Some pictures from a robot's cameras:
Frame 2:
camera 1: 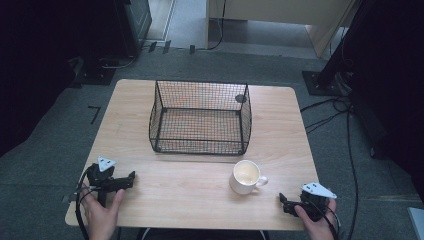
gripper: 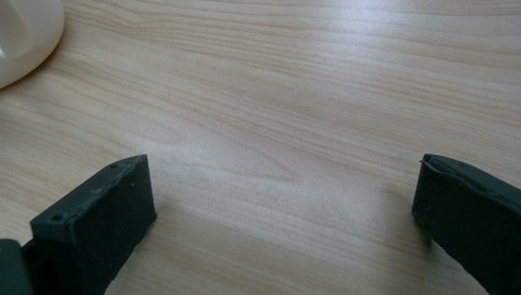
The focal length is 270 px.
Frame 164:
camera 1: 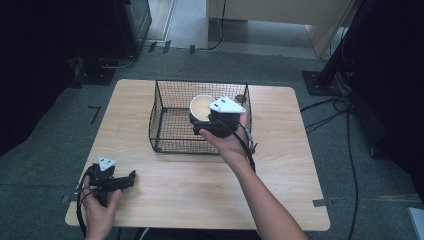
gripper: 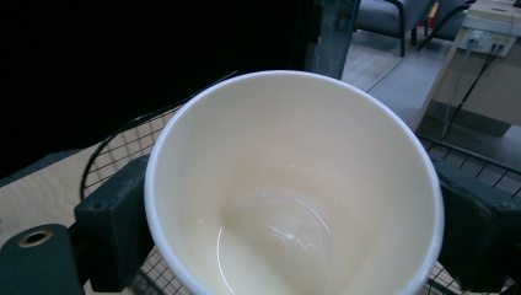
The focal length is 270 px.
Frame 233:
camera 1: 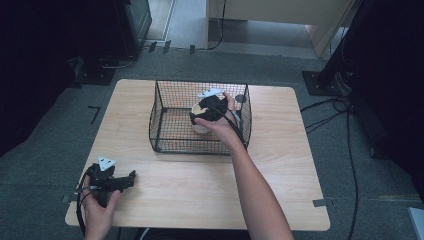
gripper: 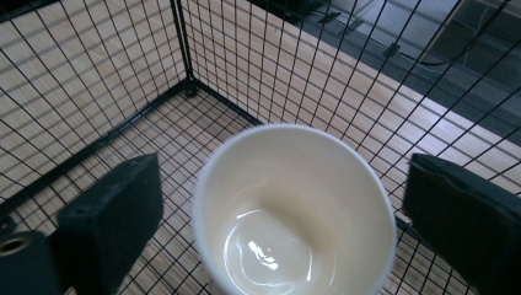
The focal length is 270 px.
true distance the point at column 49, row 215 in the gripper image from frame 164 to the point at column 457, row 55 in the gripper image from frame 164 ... 60.5 inches
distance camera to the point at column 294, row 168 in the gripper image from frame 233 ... 5.4 inches
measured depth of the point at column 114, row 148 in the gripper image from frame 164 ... 17.7 inches
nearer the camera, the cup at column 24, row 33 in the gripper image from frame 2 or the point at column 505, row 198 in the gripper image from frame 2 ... the point at column 505, row 198 in the gripper image from frame 2
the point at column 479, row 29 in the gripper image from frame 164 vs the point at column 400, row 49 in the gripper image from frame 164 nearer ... the point at column 479, row 29 in the gripper image from frame 164
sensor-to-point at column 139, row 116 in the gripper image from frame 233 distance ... 9.5 inches
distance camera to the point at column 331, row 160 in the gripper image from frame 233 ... 5.0 inches
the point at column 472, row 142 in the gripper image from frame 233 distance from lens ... 10.1 inches
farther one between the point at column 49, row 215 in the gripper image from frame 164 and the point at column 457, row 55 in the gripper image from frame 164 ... the point at column 457, row 55 in the gripper image from frame 164
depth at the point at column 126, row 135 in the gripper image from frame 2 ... 4.6 inches
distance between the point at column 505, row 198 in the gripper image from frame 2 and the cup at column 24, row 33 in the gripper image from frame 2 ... 7.3 inches
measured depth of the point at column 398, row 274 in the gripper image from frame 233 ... 7.4 inches
